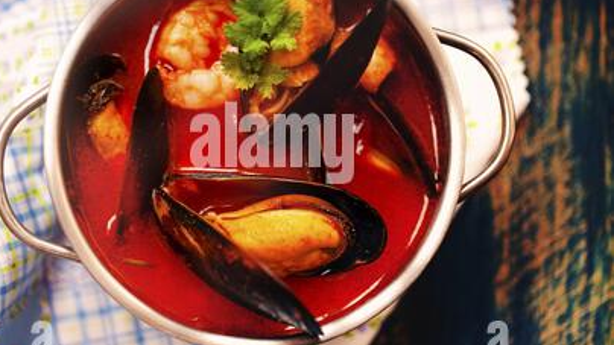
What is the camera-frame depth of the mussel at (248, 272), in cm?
38.5
